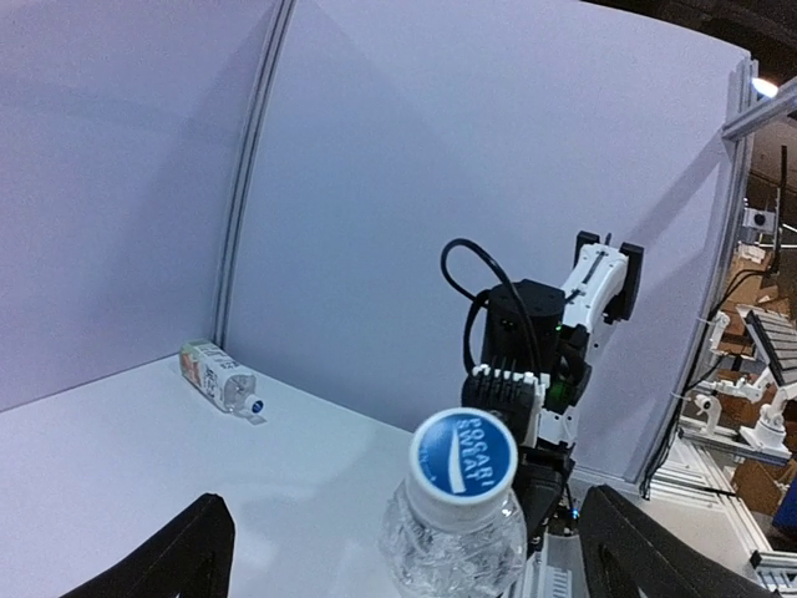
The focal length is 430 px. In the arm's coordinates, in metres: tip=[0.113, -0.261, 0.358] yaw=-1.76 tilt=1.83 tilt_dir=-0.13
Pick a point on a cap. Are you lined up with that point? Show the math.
Cap: at (465, 455)
Going straight down, the gripper lands: below the image
Gap right in the image ≈ 0.019 m
Gap up in the image ≈ 0.018 m
Image right, in the arm's axes = (cos(yaw), sin(yaw)) = (cos(-1.76), sin(-1.76)) = (-0.188, -0.982)
Image up, in the arm's axes = (-sin(yaw), cos(yaw)) = (0.982, -0.188)
Move = gap right · image right + gap up · image up = 0.019 · (-0.188, -0.982) + 0.018 · (0.982, -0.188) = (0.014, -0.022) m
Target = tip + move = (0.113, -0.261) + (0.014, -0.022) = (0.127, -0.283) m
Distance to move = √(0.014² + (-0.022)²) = 0.026 m
Lined up (within 0.02 m)? 0.026 ≥ 0.02, so no
